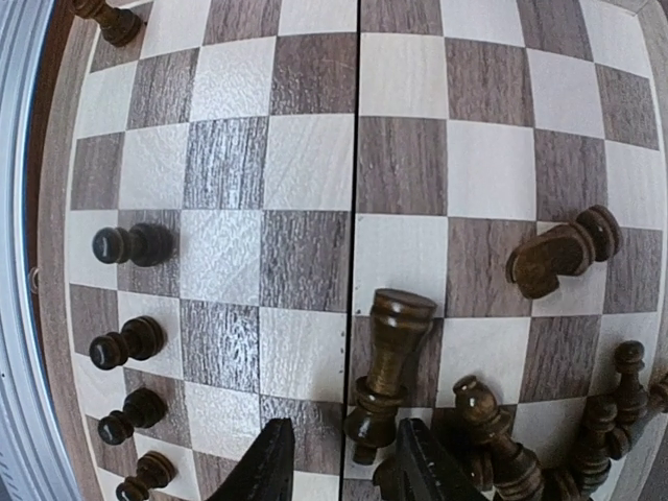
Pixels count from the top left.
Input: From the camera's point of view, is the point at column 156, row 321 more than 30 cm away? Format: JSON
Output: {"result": false}
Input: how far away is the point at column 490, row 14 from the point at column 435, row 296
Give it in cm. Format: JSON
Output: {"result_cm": 10.1}
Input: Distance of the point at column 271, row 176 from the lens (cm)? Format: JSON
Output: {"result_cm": 10.8}
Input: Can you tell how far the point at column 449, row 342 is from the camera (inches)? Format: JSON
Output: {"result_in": 4.1}
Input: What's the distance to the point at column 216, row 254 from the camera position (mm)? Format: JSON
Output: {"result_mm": 111}
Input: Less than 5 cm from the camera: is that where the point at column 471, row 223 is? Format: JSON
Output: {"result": false}
